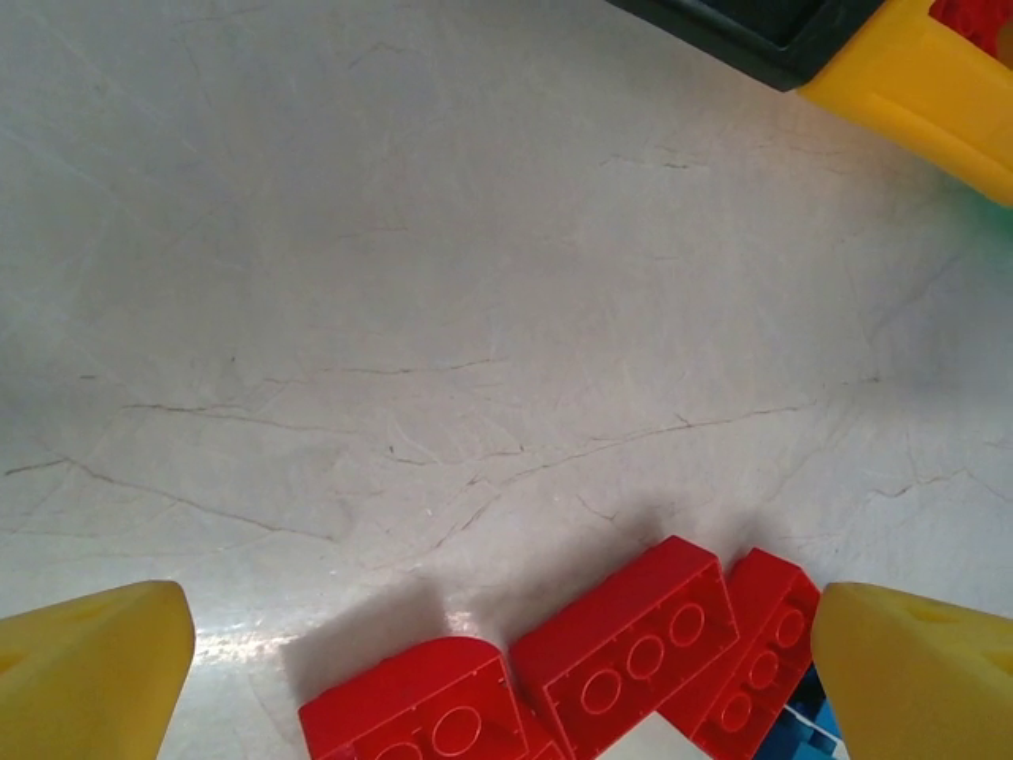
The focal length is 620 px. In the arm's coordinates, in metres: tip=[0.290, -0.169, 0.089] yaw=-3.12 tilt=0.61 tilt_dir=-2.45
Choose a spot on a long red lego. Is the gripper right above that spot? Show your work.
Long red lego: pixel (618, 653)
Where the gripper would land: (365, 502)
Error right in the image ≈ 0.064 m
Error up in the image ≈ -0.047 m
Image right, in the arm's axes = (cos(yaw), sin(yaw)) = (cos(-3.12), sin(-3.12)) = (-1.000, -0.022)
Image up, in the arm's axes = (-sin(yaw), cos(yaw)) = (0.022, -1.000)
Move = error right × image right + error up × image up = 0.064 × (-1.000, -0.022) + (-0.047) × (0.022, -1.000) = (-0.065, 0.046) m
Goal = tip + move = (0.290, -0.169) + (-0.065, 0.046) = (0.225, -0.123) m
Length of the move = √((-0.065)² + 0.046²) = 0.080 m
Lined up (within 0.02 m)? 0.080 ≥ 0.02, so no
